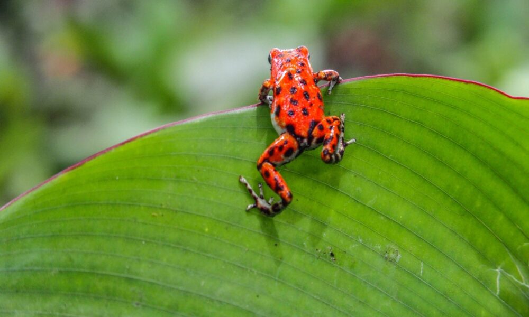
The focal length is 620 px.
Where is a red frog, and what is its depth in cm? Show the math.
Location: (294, 122)
Opposite edges: (279, 212), (307, 49)
Size in pixels = √((307 − 279)² + (212 − 49)²) = 165 px
Physical size ≈ 3.3 cm
Depth = focal length × physical size ÷ size in pixels = 620 × 3.3 ÷ 165 = 12.4 cm
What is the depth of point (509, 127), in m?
0.105
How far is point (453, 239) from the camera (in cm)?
10.8
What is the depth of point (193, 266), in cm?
10.7
